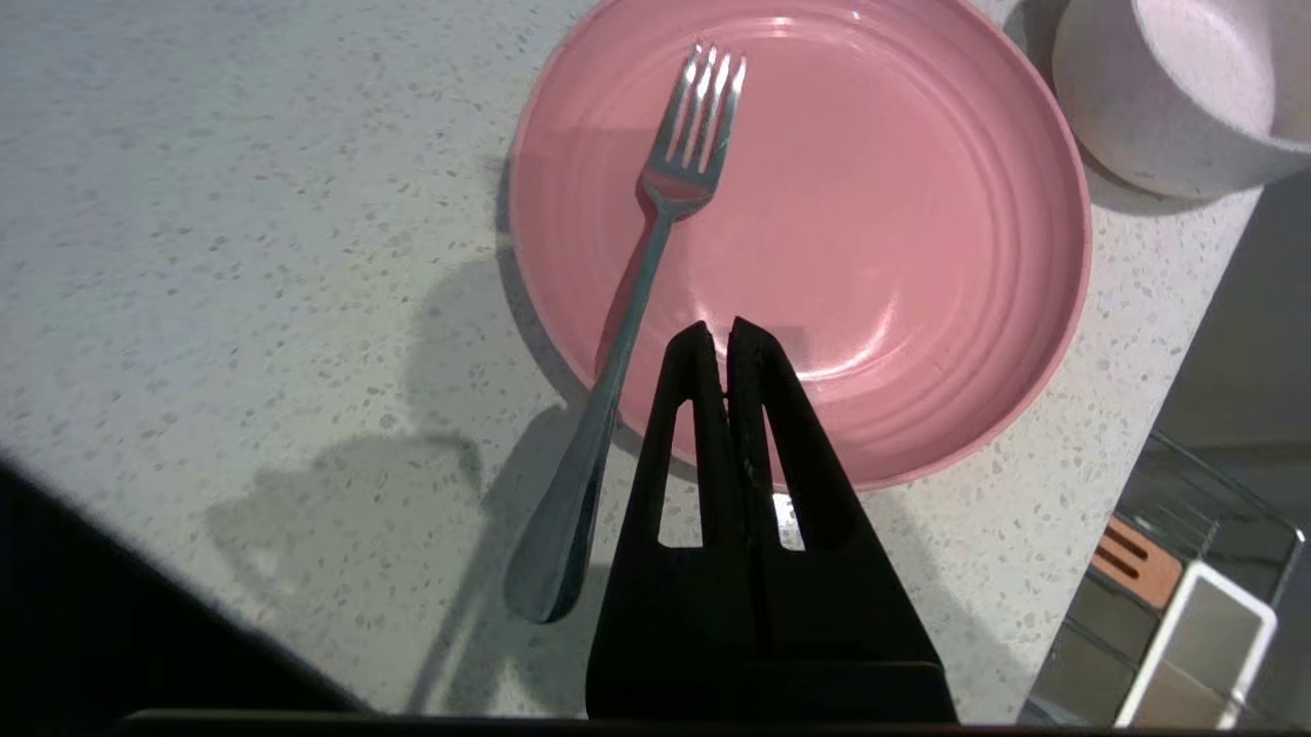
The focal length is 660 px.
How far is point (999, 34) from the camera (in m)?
0.220
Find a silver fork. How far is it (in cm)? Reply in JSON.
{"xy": [640, 296], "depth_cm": 20.0}
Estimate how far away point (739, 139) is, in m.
0.229
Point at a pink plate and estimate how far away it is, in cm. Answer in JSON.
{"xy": [881, 205], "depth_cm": 22.8}
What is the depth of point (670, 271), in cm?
21.5
